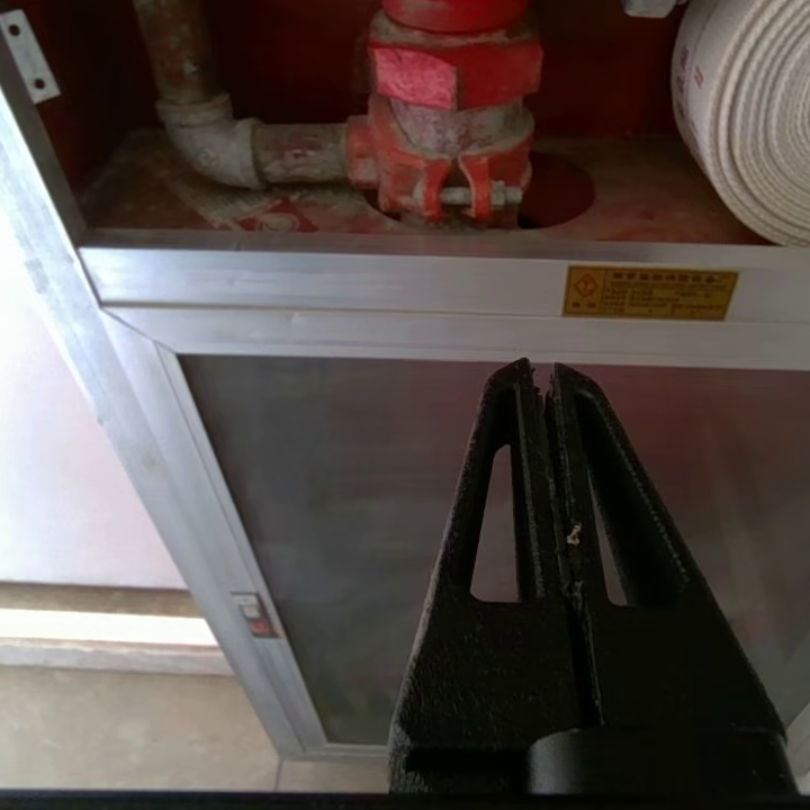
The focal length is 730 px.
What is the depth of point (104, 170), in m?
0.448
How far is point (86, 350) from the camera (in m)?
0.450
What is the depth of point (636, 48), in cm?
46.1
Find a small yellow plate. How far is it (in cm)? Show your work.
Position in the image: (649, 294)
Edge pixels: (563, 289), (734, 295)
Apparent size = √((734 - 563)² + (295 - 289)²) = 171 px
Actual size ≈ 9.4 cm
Depth = focal length × actual size / apparent size = 730 × 9.4 / 171 = 40.1 cm
